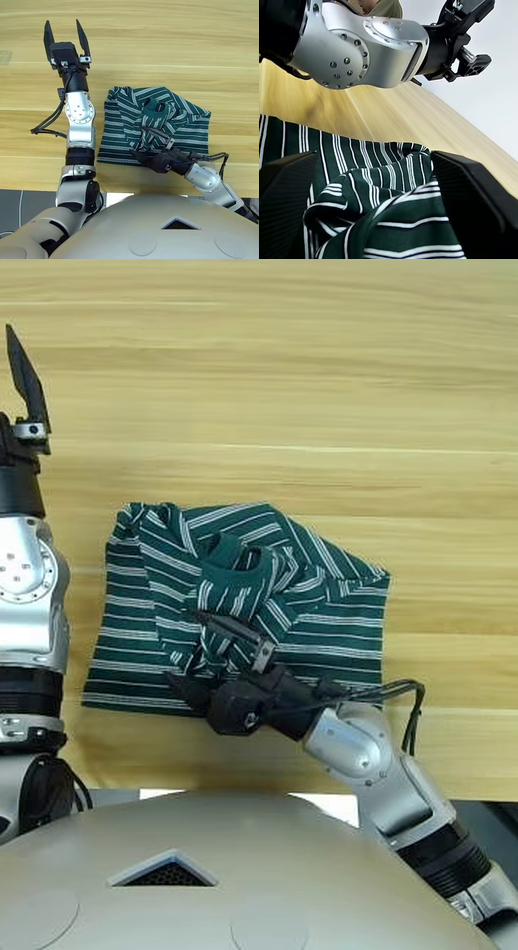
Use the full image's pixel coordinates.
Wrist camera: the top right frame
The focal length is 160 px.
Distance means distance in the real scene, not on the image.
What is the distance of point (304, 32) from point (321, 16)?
0.059ft

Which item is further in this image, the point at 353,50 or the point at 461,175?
the point at 353,50

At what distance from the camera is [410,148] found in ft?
0.913

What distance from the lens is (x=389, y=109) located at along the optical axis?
418mm

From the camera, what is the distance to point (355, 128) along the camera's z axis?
0.262 metres

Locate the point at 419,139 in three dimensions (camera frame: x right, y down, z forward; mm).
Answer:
(68, 23, 370)

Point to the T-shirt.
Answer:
(380,229)

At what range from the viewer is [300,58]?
0.408 feet

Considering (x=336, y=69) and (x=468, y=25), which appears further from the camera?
(x=468, y=25)

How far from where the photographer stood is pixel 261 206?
0.048 m

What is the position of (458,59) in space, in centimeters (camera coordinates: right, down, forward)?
(8.5, -8.5, 21.4)

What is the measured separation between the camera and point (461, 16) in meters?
0.188

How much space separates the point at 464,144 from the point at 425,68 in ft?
1.218

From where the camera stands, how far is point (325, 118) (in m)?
0.236

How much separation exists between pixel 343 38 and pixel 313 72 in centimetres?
3.6

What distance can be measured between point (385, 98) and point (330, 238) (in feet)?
1.317

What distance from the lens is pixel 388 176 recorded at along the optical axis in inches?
7.64
